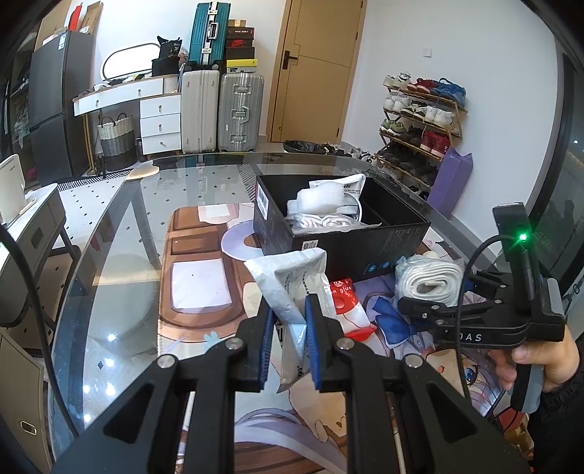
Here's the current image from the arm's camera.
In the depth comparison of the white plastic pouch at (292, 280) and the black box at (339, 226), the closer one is the white plastic pouch.
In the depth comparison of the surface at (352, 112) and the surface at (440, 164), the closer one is the surface at (440, 164).
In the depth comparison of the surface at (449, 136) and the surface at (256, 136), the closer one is the surface at (449, 136).
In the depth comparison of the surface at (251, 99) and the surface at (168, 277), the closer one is the surface at (168, 277).
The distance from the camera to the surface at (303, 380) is 14.6 centimetres.
